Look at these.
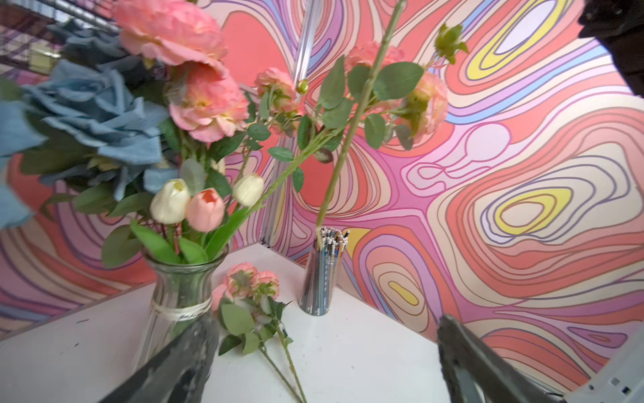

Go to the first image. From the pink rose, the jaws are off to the right as seen in the photo.
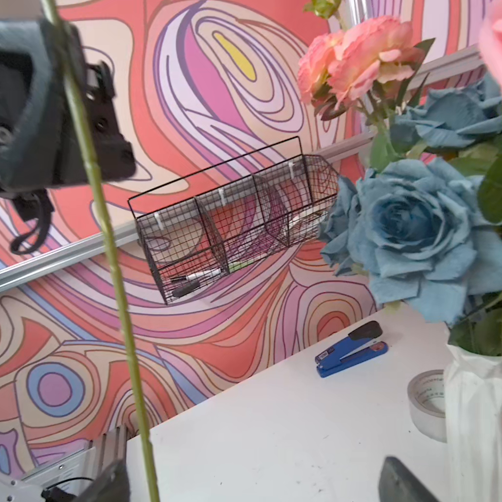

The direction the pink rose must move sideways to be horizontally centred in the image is left.
